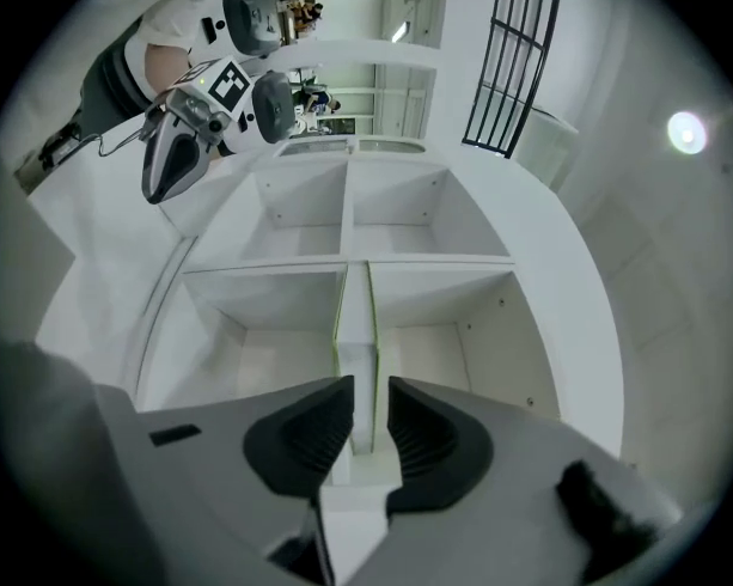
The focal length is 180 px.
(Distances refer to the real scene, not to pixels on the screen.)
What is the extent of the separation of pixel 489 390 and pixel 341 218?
68.0 centimetres

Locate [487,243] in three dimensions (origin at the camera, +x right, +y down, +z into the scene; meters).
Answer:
(0.270, -0.110, 0.352)

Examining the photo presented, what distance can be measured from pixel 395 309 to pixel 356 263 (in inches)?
6.04

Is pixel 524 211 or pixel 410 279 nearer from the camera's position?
pixel 410 279

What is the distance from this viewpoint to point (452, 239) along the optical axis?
0.507 m

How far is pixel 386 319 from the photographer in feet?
1.362

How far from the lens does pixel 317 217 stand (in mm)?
623

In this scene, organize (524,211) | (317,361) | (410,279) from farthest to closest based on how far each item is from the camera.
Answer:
(524,211), (317,361), (410,279)

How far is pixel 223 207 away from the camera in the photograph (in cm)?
35.6

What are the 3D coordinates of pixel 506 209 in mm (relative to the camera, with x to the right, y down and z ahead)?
(780, -461, 801)

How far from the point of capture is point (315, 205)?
582 mm

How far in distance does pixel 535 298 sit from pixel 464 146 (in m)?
2.341

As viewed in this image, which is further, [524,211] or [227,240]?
[524,211]

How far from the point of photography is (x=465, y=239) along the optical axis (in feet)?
1.435

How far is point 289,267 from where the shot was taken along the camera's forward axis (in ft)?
0.845

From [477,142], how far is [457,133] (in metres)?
0.401

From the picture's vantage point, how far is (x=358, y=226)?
2.170 ft

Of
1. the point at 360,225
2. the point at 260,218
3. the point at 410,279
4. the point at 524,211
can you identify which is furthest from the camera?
the point at 524,211

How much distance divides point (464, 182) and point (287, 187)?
0.547 m

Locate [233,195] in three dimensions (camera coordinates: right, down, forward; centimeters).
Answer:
(-36.1, -26.2, 38.9)

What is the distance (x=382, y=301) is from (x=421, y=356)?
0.668 ft

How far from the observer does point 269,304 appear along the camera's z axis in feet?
1.069

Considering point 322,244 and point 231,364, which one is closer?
point 231,364
